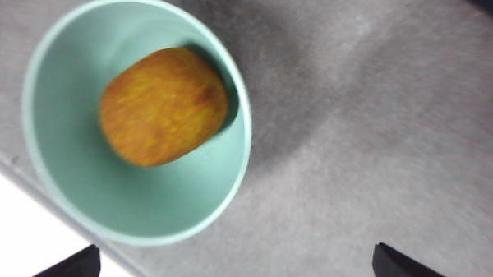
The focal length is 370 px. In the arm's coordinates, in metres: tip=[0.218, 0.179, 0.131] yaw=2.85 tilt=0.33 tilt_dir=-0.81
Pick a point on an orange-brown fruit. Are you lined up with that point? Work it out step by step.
Orange-brown fruit: at (165, 105)
Where the gripper would land: (287, 180)
Error right in the picture ≈ -0.056 m
Error up in the picture ≈ 0.046 m
Picture right, in the arm's axes = (cos(yaw), sin(yaw)) = (cos(2.85), sin(2.85)) = (-0.958, 0.287)
Picture up, in the arm's axes = (-sin(yaw), cos(yaw)) = (-0.287, -0.958)
Move = error right · picture right + error up · picture up = -0.056 · (-0.958, 0.287) + 0.046 · (-0.287, -0.958) = (0.040, -0.060) m
New position = tip + move = (0.218, 0.179) + (0.040, -0.060) = (0.258, 0.119) m
Distance to move = √(0.040² + (-0.060)²) = 0.072 m
Lined up (within 0.02 m)? 0.072 ≥ 0.02, so no
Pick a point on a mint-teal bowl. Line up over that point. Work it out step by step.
Mint-teal bowl: at (128, 204)
Where the gripper would land: (287, 180)
Error right in the picture ≈ -0.086 m
Error up in the picture ≈ -0.012 m
Picture right, in the arm's axes = (cos(yaw), sin(yaw)) = (cos(2.85), sin(2.85)) = (-0.958, 0.287)
Picture up, in the arm's axes = (-sin(yaw), cos(yaw)) = (-0.287, -0.958)
Move = error right · picture right + error up · picture up = -0.086 · (-0.958, 0.287) + (-0.012) · (-0.287, -0.958) = (0.086, -0.013) m
New position = tip + move = (0.218, 0.179) + (0.086, -0.013) = (0.304, 0.166) m
Distance to move = √(0.086² + (-0.013)²) = 0.087 m
Lined up to begin with (within 0.02 m)? 0.087 ≥ 0.02, so no
